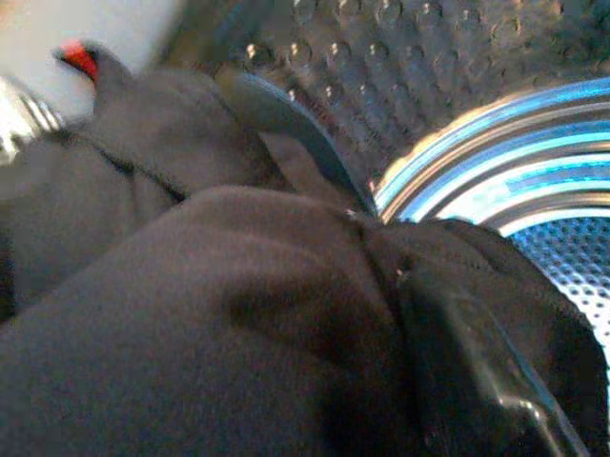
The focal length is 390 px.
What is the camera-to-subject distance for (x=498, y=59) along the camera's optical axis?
1.386ft

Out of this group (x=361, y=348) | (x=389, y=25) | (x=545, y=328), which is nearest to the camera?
(x=361, y=348)

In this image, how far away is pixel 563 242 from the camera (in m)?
0.48

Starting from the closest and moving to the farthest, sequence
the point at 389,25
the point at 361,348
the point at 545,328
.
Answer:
the point at 361,348 < the point at 545,328 < the point at 389,25

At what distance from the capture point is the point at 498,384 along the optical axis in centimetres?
5.9

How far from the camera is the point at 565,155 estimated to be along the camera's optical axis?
46.5 centimetres

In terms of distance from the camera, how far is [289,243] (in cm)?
7.8

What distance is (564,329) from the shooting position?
97 mm

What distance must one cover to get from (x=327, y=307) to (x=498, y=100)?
485 millimetres

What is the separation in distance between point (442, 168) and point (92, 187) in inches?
18.97

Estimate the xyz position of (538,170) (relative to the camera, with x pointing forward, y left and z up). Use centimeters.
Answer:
(47.8, -29.3, 7.0)

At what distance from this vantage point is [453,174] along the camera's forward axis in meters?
0.51

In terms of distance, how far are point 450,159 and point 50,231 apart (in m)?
0.49

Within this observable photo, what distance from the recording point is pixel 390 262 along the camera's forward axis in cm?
9.6

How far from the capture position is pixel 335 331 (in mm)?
70

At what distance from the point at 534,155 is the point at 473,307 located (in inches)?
19.33

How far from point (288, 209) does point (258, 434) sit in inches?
1.74

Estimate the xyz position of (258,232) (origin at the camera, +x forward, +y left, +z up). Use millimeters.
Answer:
(75, 9, -1)

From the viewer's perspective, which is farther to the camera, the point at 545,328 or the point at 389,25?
the point at 389,25

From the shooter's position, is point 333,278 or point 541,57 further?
point 541,57

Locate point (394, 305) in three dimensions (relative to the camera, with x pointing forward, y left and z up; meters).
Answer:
(0.086, -0.020, -0.018)

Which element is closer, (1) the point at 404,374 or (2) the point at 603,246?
(1) the point at 404,374

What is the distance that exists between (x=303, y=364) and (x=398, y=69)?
16.29 inches
